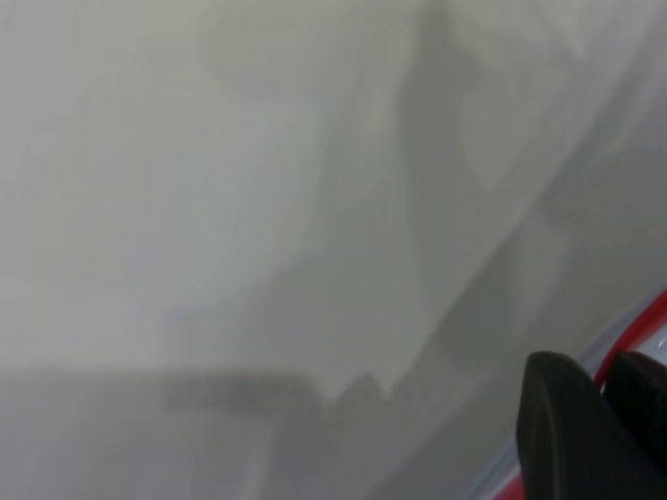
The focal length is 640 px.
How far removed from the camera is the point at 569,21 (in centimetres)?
25.4

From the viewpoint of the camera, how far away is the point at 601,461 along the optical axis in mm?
88

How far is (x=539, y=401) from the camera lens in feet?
0.36

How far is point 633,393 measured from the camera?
11.6 cm

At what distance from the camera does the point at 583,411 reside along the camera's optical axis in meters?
0.10

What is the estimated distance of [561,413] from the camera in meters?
0.10

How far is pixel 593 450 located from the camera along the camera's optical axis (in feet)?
0.30

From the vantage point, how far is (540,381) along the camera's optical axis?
11.2 centimetres

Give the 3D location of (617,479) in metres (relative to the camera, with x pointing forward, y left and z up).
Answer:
(0.083, -0.036, -0.029)

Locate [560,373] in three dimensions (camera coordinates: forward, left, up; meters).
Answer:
(0.114, -0.039, -0.021)

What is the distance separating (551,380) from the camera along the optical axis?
0.11 m

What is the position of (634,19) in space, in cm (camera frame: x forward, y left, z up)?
(26.5, -12.0, 9.8)
